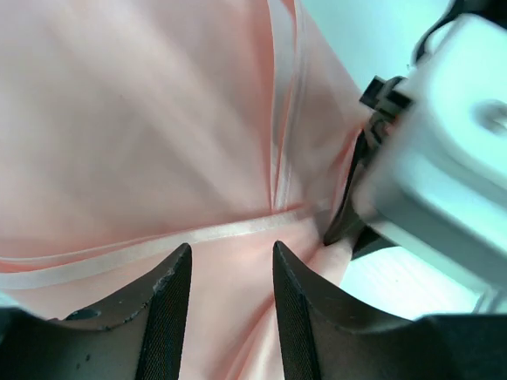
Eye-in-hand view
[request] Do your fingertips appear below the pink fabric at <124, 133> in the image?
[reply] yes
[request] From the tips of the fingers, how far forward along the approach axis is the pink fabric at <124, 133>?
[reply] 72 millimetres
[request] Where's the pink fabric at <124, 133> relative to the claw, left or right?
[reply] left
